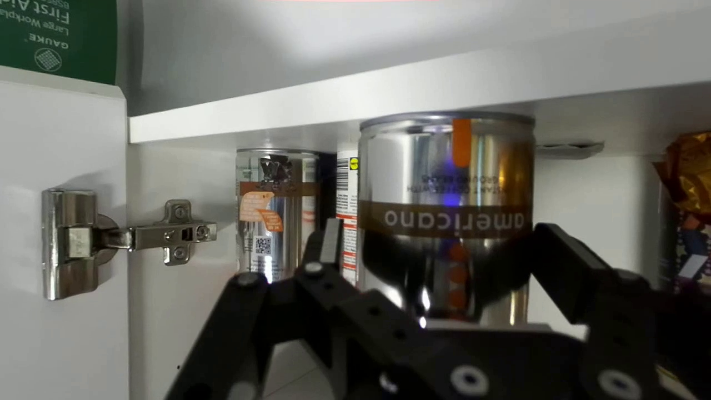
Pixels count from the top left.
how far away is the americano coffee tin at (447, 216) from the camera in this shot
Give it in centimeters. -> 13.8
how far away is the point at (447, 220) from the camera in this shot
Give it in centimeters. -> 13.8
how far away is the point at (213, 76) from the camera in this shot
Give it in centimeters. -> 67.2
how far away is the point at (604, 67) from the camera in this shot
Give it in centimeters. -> 10.0
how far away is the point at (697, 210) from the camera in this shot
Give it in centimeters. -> 17.3
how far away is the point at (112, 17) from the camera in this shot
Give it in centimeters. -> 74.0
